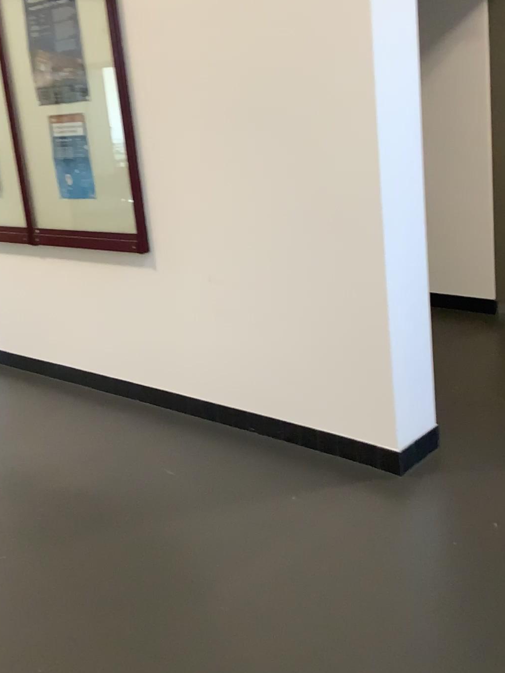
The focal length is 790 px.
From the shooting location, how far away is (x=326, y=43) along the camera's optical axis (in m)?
2.74

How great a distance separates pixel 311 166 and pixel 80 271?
1663 millimetres

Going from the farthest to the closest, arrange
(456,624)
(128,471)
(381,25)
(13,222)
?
(13,222) → (128,471) → (381,25) → (456,624)

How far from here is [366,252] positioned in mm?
2876

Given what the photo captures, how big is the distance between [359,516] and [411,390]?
1.89 ft

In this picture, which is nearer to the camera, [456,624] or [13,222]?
[456,624]

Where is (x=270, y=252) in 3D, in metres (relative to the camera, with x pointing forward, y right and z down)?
(3.21, 0.07, -0.34)

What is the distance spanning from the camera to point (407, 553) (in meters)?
2.57

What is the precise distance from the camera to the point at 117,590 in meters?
2.51

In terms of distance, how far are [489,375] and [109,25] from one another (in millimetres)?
2463

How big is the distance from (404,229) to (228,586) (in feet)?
4.61

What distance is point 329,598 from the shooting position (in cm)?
239

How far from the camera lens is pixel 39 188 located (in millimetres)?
4144

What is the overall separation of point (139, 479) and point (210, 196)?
1.21 meters

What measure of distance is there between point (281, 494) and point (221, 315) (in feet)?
2.87

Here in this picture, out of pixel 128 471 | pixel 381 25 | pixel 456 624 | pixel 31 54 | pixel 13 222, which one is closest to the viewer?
pixel 456 624

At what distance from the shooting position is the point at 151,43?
3318 millimetres

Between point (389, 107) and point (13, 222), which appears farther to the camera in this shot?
point (13, 222)

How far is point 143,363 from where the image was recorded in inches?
157

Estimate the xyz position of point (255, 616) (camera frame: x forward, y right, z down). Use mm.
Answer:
(2335, 8, 803)

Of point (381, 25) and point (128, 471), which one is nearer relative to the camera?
point (381, 25)

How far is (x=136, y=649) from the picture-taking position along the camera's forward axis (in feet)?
7.35

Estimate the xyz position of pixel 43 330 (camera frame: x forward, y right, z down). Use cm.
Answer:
(450, -119, -4)
